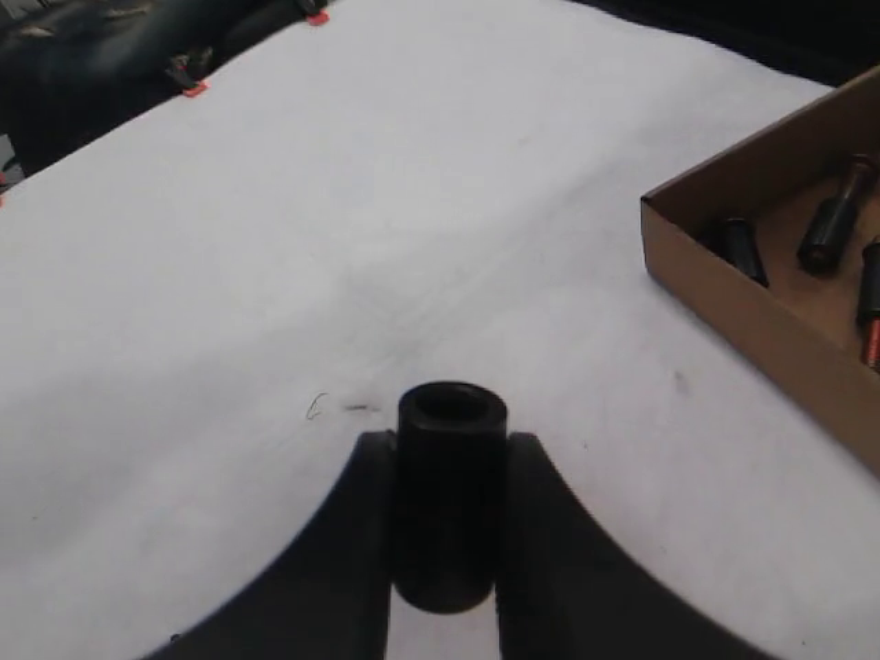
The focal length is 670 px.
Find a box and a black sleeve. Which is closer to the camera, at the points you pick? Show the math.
Box: at (750, 296), depth: about 27.3 cm
Black sleeve: at (448, 497), depth: about 10.2 cm
Depths: 10.2 < 27.3
Closer to the camera: black sleeve
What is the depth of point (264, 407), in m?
0.346
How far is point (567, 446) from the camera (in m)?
0.294
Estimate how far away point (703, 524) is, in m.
0.260
